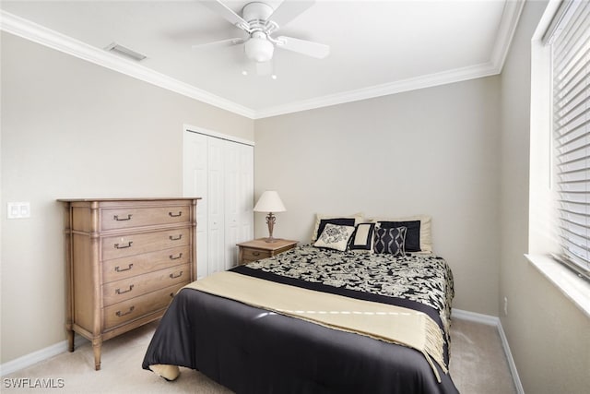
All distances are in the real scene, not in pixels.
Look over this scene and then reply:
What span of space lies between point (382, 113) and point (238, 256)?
9.00ft

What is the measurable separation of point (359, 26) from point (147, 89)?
7.28ft

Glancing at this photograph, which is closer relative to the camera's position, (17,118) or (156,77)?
(17,118)

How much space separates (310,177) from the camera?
3.86m

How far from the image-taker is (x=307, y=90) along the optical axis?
11.3 ft

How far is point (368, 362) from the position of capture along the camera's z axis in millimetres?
1164

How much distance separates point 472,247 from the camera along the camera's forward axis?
2.82 meters

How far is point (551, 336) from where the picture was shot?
1239mm

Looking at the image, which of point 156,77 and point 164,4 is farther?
point 156,77

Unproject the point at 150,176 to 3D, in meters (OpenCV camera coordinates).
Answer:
(-1.56, -0.22, 2.96)

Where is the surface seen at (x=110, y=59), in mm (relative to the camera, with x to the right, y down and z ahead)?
(-1725, -1282, 2557)

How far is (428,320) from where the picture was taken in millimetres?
1400

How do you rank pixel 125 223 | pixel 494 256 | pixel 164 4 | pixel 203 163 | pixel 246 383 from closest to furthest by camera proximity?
pixel 246 383, pixel 164 4, pixel 125 223, pixel 494 256, pixel 203 163

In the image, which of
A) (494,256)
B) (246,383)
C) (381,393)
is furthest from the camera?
(494,256)

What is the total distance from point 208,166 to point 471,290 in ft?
11.0

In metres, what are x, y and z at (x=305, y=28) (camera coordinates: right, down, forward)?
(0.08, -1.32, 2.14)

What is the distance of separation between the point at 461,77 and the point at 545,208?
186 centimetres

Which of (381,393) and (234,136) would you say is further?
(234,136)

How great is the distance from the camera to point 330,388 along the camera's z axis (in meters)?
1.25

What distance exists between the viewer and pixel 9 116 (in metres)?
2.03

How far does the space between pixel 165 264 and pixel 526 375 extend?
9.09ft

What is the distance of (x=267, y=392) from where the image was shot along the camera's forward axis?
1442mm

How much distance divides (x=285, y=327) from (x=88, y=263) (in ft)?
5.58
